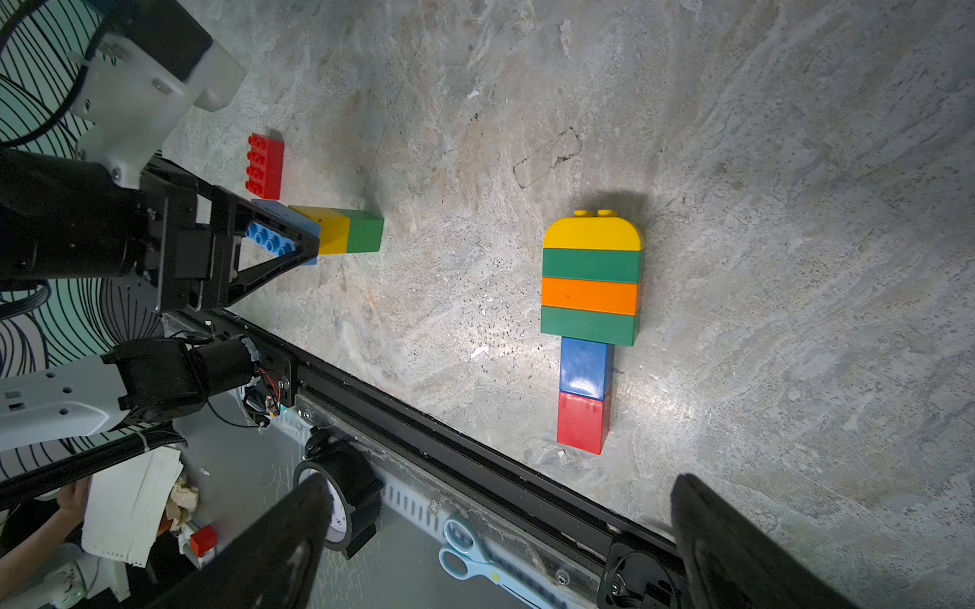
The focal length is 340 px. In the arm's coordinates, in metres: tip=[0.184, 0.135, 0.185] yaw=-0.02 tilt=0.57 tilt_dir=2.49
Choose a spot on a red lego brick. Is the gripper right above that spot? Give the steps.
Red lego brick: pixel (584, 413)
Where the gripper would land: (603, 352)
Offset right in the picture ≈ -0.012 m
Offset up in the picture ≈ -0.043 m
Picture right, in the arm's axes = (cos(yaw), sin(yaw)) = (cos(-0.02), sin(-0.02)) = (1.000, -0.020)
Picture up, in the arm's axes = (-sin(yaw), cos(yaw)) = (0.020, 1.000)
Move = offset right × picture right + offset up × picture up = -0.012 × (1.000, -0.020) + (-0.043) × (0.020, 1.000) = (-0.013, -0.043) m
Target = tip + move = (0.184, 0.135) + (-0.013, -0.043) = (0.171, 0.092) m
Length of the move = √((-0.013)² + (-0.043)²) = 0.045 m
Lined up (within 0.02 m)? 0.045 ≥ 0.02, so no
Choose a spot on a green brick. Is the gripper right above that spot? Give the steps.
Green brick: pixel (607, 328)
Where the gripper would land: (603, 352)
Offset right in the picture ≈ 0.002 m
Offset up in the picture ≈ 0.016 m
Picture right, in the arm's axes = (cos(yaw), sin(yaw)) = (cos(-0.02), sin(-0.02)) = (1.000, -0.020)
Picture up, in the arm's axes = (-sin(yaw), cos(yaw)) = (0.020, 1.000)
Move = offset right × picture right + offset up × picture up = 0.002 × (1.000, -0.020) + 0.016 × (0.020, 1.000) = (0.002, 0.016) m
Target = tip + move = (0.184, 0.135) + (0.002, 0.016) = (0.186, 0.151) m
Length of the move = √(0.002² + 0.016²) = 0.016 m
Lined up (within 0.02 m)? 0.016 < 0.02, so yes
